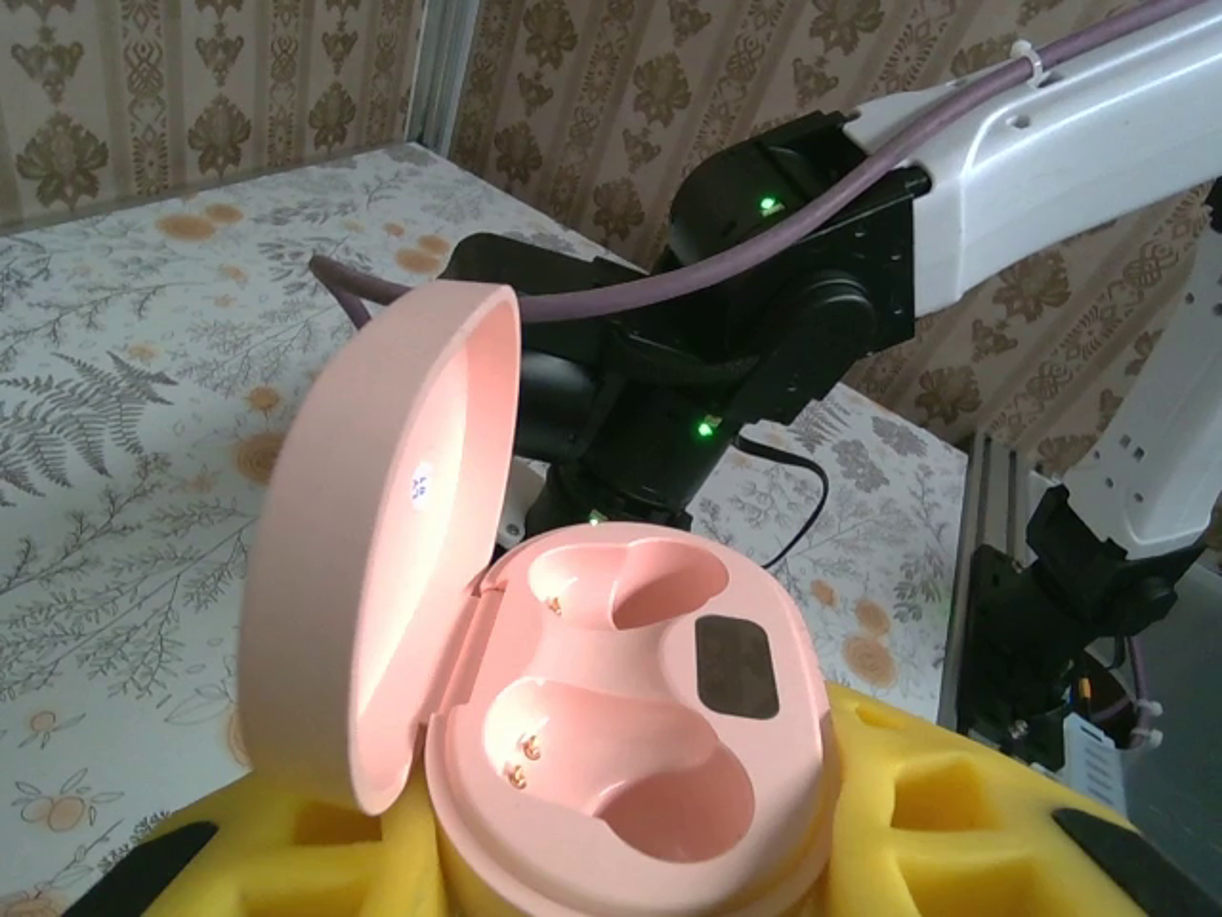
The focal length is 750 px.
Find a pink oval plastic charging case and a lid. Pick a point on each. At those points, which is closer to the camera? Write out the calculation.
Pink oval plastic charging case: pixel (608, 696), depth ≈ 7.5 cm
Lid: pixel (379, 463), depth ≈ 5.4 cm
Depths: 5.4 < 7.5
Closer to the camera: lid
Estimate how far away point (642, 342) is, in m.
0.240
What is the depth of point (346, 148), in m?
0.817
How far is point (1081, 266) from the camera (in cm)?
68.8
